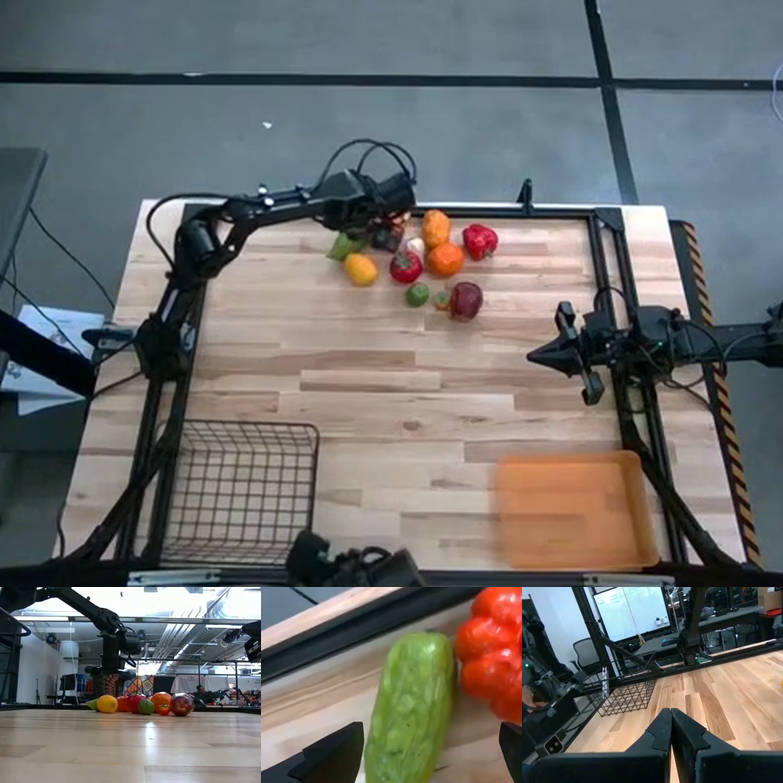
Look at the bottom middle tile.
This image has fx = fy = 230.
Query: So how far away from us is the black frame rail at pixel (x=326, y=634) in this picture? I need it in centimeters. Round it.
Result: 17
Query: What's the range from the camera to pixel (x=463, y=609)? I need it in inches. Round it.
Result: 6
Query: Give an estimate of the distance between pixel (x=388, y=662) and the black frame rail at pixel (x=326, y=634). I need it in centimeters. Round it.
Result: 6
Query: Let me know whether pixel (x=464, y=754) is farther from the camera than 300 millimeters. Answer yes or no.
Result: No
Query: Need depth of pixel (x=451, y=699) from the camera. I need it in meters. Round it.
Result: 0.13
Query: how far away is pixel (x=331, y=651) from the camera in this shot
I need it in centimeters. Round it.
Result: 18
